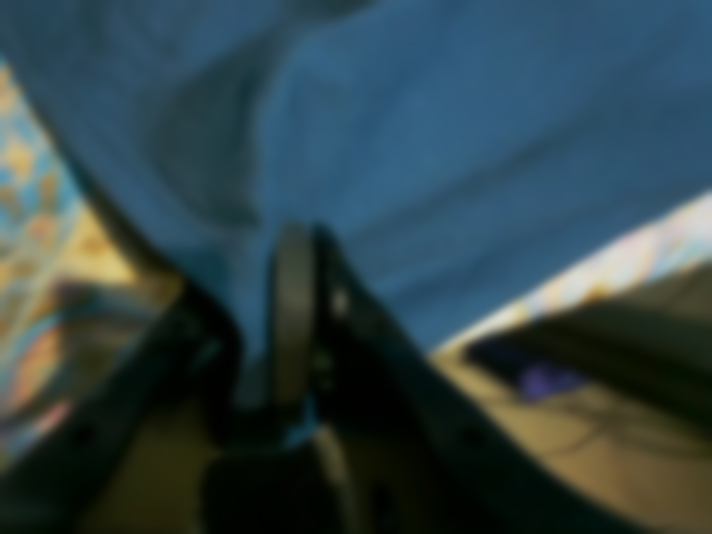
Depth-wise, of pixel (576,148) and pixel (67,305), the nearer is pixel (67,305).
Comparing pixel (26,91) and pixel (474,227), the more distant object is pixel (474,227).
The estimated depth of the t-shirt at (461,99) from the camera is 8.1 in.
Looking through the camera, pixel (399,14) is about 7.3 in away.
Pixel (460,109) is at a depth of 8.1 in.
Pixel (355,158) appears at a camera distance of 7.5 in.
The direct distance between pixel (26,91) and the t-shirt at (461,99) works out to 6.7 in.
